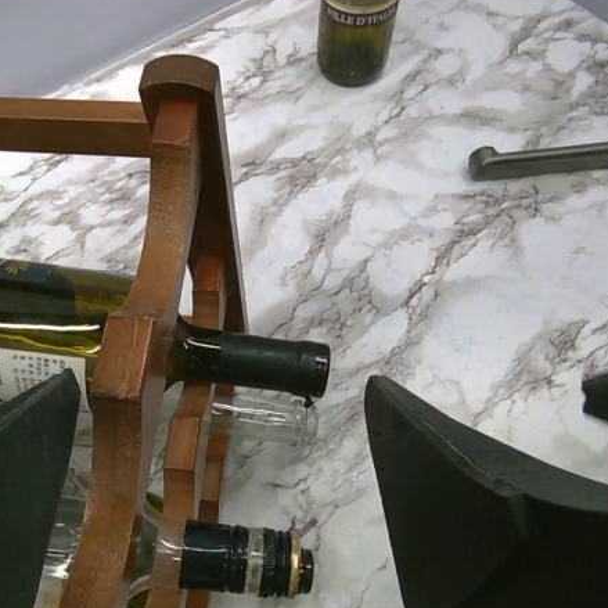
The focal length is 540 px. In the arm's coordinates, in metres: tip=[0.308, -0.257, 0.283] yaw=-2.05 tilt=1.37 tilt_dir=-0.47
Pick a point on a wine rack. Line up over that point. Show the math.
Wine rack: pixel (175, 129)
Where the gripper would land: (252, 523)
Error right in the picture: about -0.019 m
Error up in the picture: about 0.103 m
Picture right, in the arm's axes = (cos(yaw), sin(yaw)) = (cos(-2.05), sin(-2.05)) = (-0.461, -0.887)
Picture up, in the arm's axes = (-sin(yaw), cos(yaw)) = (0.887, -0.461)
Move = error right * picture right + error up * picture up = -0.019 * (-0.461, -0.887) + 0.103 * (0.887, -0.461) = (0.100, -0.031) m
New position = tip + move = (0.308, -0.257) + (0.100, -0.031) = (0.408, -0.288) m
Distance to move = sqrt(0.100^2 + (-0.031)^2) = 0.105 m
Lined up before the move (within 0.02 m)? 0.105 >= 0.02, so no
